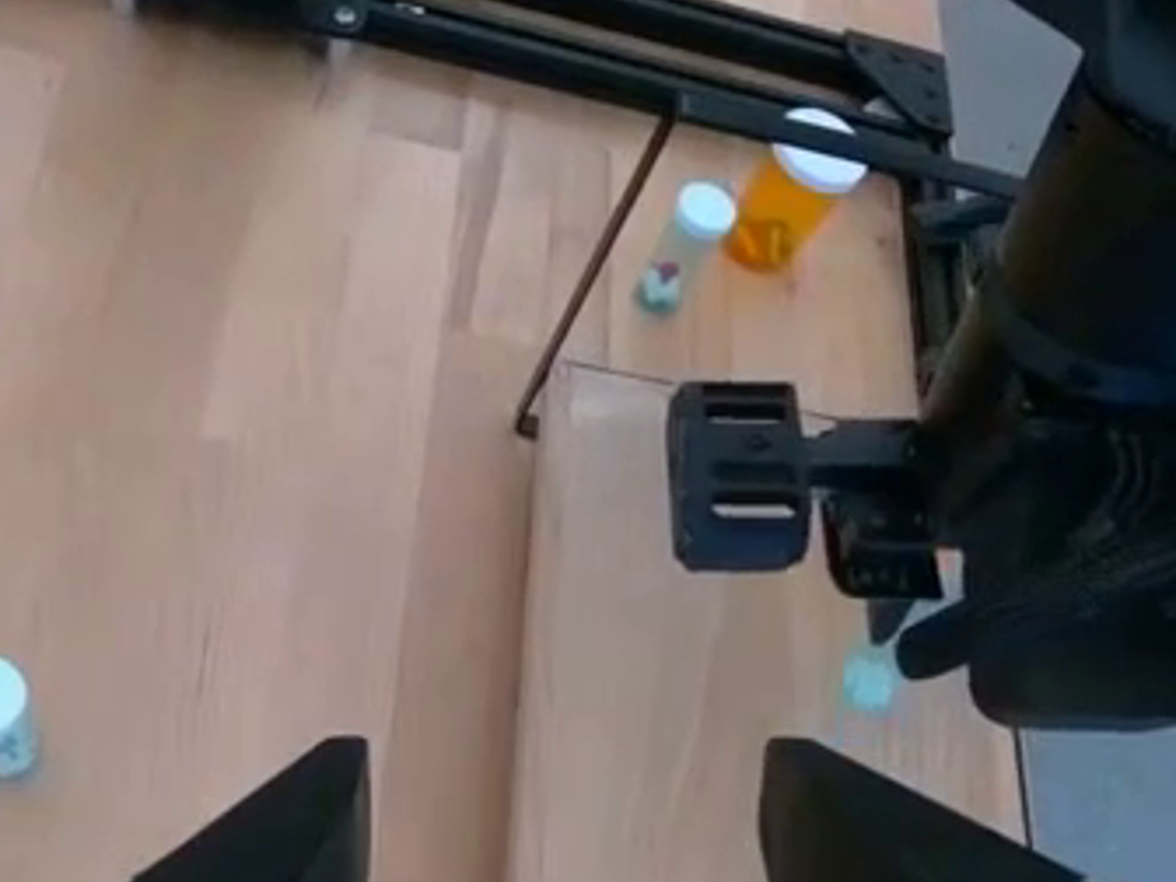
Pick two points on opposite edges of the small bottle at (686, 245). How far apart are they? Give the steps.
Actual size ~ 6.8 cm
Opposite edges: (653, 313), (716, 188)
Size in the image = sqrt((716 - 653)**2 + (313 - 188)**2) = 140 px
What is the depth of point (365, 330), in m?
0.51
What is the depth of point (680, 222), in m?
0.50
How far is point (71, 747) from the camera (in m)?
0.41
